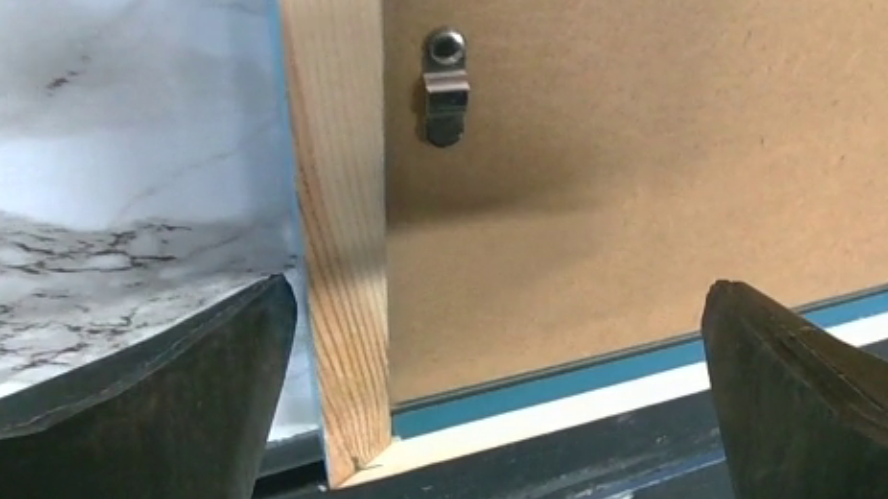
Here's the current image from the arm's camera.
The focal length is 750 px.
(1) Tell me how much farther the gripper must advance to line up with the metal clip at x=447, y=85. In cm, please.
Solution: 2.0 cm
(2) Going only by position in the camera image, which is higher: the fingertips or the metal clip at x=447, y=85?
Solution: the metal clip at x=447, y=85
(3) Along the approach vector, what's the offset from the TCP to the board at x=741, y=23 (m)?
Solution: 0.046 m
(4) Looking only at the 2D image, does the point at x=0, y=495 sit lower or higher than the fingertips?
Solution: lower
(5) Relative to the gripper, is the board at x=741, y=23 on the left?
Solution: no
